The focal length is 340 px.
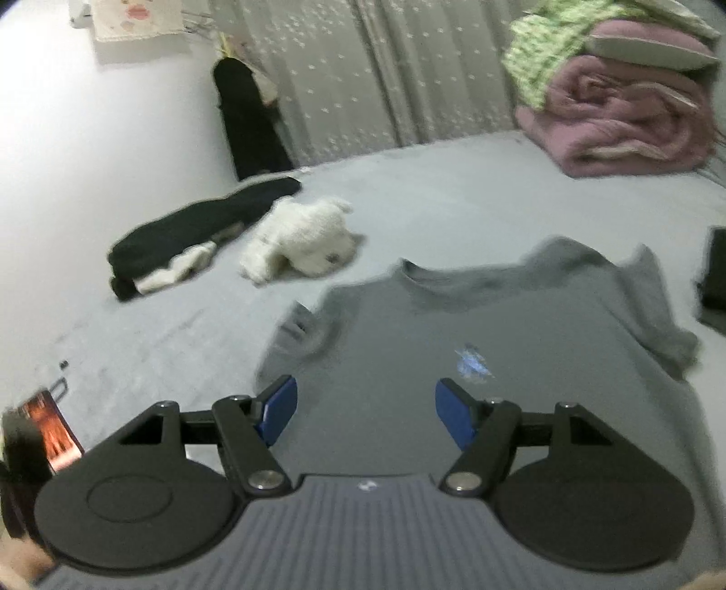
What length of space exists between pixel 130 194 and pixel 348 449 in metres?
1.87

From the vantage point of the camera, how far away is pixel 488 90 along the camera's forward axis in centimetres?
173.7

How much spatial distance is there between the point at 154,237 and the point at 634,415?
1041 millimetres

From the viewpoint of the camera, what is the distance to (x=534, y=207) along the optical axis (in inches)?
21.73

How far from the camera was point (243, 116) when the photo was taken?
196.1 centimetres

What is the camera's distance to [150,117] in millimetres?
1480

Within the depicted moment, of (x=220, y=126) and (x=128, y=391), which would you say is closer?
(x=128, y=391)

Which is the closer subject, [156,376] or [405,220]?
[156,376]

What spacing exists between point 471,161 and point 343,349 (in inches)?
29.98

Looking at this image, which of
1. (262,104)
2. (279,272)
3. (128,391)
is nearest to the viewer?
(128,391)

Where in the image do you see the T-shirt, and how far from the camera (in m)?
(522, 363), 0.292 m

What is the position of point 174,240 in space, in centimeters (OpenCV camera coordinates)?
(-52.9, -16.4, 79.5)

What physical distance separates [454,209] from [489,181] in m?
0.17

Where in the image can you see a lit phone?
(55,431)

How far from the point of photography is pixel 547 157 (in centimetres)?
78.2

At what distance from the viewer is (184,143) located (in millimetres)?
1738

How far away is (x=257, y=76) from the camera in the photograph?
1910mm

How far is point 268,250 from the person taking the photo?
0.56 metres

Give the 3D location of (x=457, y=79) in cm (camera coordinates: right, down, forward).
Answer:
(57.4, -142.1, 175.7)
